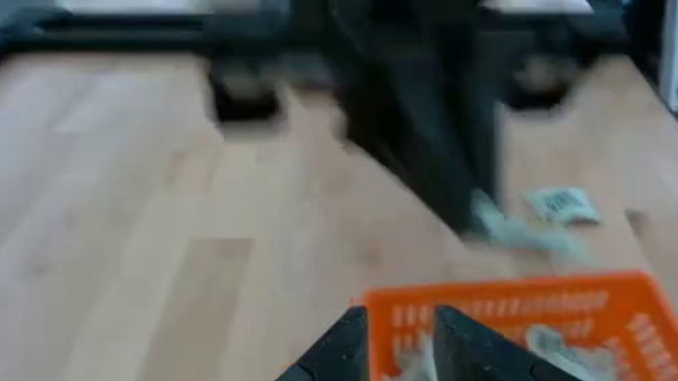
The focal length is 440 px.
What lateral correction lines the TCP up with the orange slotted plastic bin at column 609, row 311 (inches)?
right: 5.1 inches
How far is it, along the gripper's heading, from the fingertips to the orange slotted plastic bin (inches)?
around 4.5 inches
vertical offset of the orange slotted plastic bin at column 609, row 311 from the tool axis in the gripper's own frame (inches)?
down: 2.4 inches
